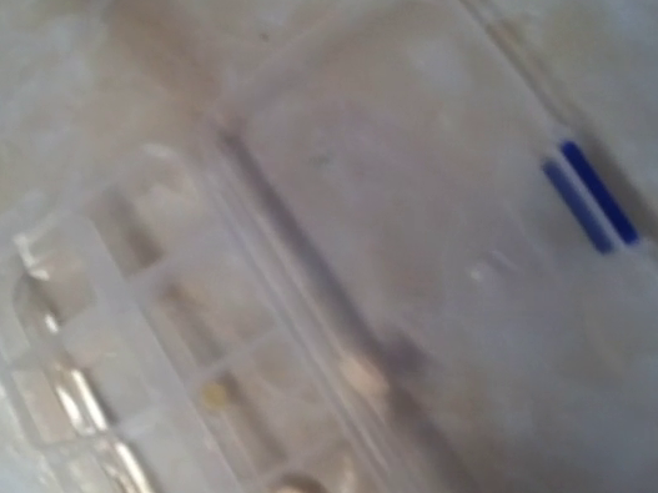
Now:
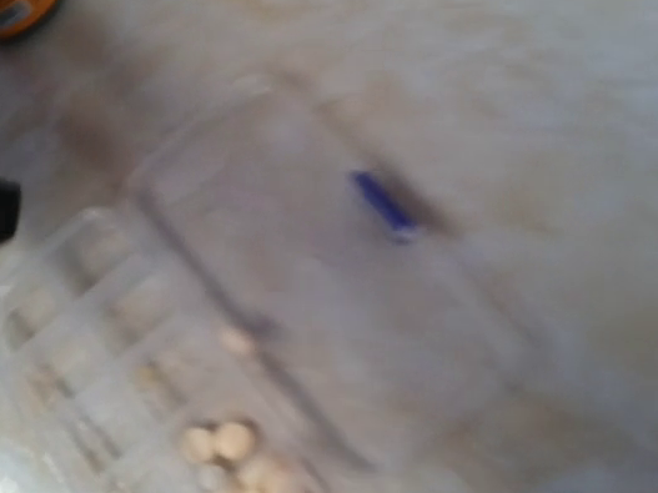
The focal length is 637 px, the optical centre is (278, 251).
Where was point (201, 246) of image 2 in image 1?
[312, 216]
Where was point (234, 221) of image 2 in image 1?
[363, 185]
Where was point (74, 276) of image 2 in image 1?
[120, 236]
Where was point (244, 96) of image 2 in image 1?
[388, 1]
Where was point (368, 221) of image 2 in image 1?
[557, 212]
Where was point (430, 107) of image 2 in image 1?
[651, 59]
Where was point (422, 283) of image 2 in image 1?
[621, 312]
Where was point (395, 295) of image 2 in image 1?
[582, 324]
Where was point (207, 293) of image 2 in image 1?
[316, 287]
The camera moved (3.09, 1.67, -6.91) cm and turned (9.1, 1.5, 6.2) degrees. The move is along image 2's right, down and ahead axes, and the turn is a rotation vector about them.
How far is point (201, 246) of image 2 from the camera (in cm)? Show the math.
Match in image 1: (312, 216)
Lens distortion: small
Corrected for the turn = (312, 216) rotated by (-9.1, -1.5, -6.2) degrees = (297, 315)
Disparity in x = 297 - 201 = 96 px
Pixels from centre = 297 - 278 = 19 px
Depth = (focal length * move right - pixels from centre * move ahead) / disparity = (637 * 3.09 - 19 * (-6.91)) / 96 = (1968.33 - (-131.29)) / 96 = 2099.62 / 96 = 21.9 cm
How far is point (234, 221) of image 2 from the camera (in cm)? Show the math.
Match in image 1: (363, 185)
Lens distortion: small
Corrected for the turn = (363, 185) rotated by (-9.1, -1.5, -6.2) degrees = (344, 278)
Disparity in x = 344 - 234 = 110 px
Pixels from centre = 344 - 278 = 66 px
Depth = (focal length * move right - pixels from centre * move ahead) / disparity = (637 * 3.09 - 66 * (-6.91)) / 110 = (1968.33 - (-456.06)) / 110 = 2424.39 / 110 = 22.0 cm
